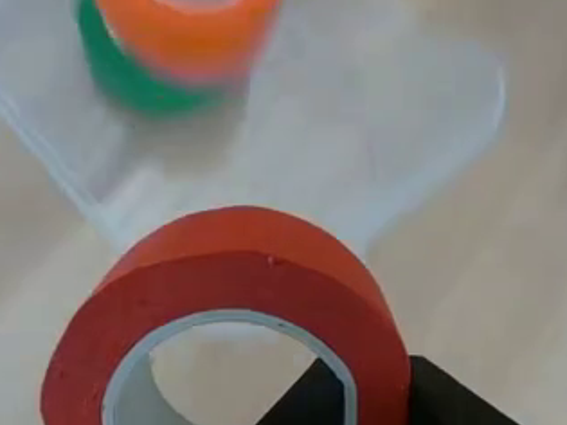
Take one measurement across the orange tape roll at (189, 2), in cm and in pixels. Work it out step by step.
Real size ~ 5.5 cm
Edge pixels: (105, 17), (272, 17)
Size in the image = 272 - 105 = 167 px
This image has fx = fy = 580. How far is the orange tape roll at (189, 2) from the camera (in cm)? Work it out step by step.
Distance from the camera = focal length * real size / size in the image = 580 * 5.5 / 167 = 19.1 cm
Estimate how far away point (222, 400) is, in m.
0.24
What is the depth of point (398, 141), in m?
0.27
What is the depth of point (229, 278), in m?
0.08
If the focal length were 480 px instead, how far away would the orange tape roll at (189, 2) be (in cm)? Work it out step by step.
Distance from the camera = focal length * real size / size in the image = 480 * 5.5 / 167 = 15.8 cm
